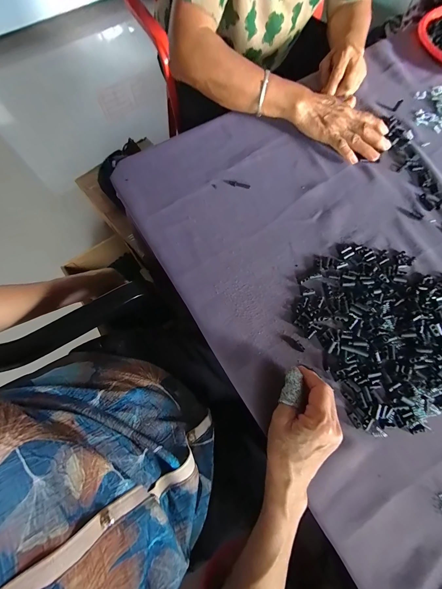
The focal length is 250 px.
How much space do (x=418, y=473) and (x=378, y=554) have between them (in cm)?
9.5

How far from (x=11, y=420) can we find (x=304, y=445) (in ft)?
0.831

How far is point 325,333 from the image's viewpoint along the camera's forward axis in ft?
1.108

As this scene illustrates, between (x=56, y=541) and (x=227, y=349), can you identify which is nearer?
(x=56, y=541)

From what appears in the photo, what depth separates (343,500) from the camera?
28.6cm

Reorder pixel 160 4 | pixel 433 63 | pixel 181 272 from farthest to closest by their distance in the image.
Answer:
pixel 160 4
pixel 433 63
pixel 181 272

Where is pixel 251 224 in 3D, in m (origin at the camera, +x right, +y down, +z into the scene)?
(0.049, -0.112, 0.402)

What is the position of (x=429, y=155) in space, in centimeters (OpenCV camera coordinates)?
(37.1, -24.7, 44.8)

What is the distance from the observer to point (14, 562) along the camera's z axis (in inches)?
6.09

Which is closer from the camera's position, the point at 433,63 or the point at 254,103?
the point at 254,103

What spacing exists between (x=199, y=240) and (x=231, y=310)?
123 millimetres

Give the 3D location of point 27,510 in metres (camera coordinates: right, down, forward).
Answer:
(-0.126, 0.141, 0.165)

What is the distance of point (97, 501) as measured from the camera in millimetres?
202

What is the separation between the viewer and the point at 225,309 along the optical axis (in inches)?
13.99

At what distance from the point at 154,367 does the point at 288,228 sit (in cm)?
29.4

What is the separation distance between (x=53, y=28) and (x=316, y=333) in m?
2.251

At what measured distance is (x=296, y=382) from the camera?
0.286 metres

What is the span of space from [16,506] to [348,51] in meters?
0.720

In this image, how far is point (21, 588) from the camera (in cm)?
15.1

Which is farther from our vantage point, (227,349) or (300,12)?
(300,12)

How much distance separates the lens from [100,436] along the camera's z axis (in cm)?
25.6

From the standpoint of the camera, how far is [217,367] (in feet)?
1.327

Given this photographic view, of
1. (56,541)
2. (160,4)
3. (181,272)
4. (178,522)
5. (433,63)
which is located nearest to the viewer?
(56,541)
